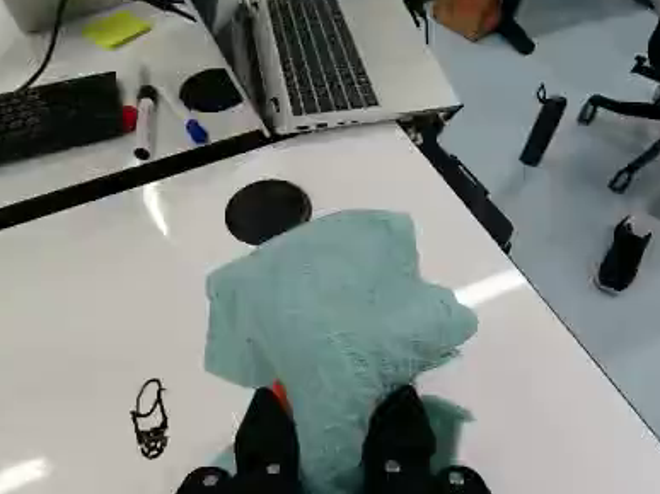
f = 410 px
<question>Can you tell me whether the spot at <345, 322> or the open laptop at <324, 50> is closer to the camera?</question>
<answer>the spot at <345, 322></answer>
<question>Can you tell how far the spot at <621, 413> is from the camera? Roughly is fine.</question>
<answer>301 mm</answer>
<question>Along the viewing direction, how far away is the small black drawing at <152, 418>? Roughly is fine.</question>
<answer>304 mm</answer>
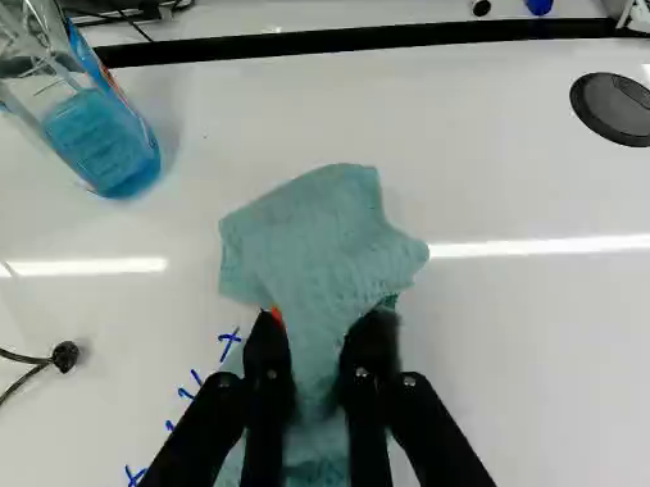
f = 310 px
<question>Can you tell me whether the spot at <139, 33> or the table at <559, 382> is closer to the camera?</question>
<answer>the table at <559, 382></answer>
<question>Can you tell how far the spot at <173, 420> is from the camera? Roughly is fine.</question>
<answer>180 mm</answer>
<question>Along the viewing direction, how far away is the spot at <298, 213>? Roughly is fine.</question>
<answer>155 mm</answer>
